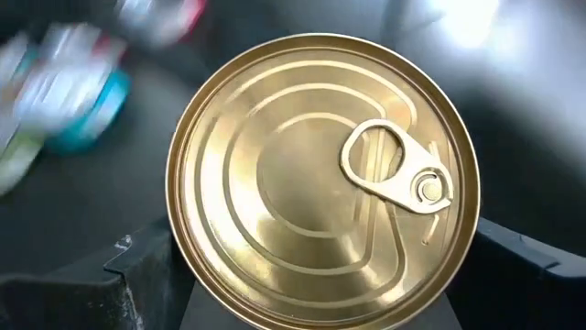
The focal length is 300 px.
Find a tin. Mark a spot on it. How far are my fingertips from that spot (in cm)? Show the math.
Where the fingertips would meet: at (320, 215), depth ≈ 10.9 cm
Tin: at (324, 183), depth ≈ 7.9 cm
Ahead = object depth − fingertip depth = 7.9 − 10.9 = -3.0 cm
Right of the fingertips ≈ -0.2 cm
Down from the fingertips ≈ -1.3 cm
Total distance = √(ahead² + right² + down²) = √((-3.0)² + (-0.2)² + (-1.3)²) = 3.3 cm
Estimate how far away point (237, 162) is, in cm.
8.0
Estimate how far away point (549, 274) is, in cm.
5.8
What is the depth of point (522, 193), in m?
0.236
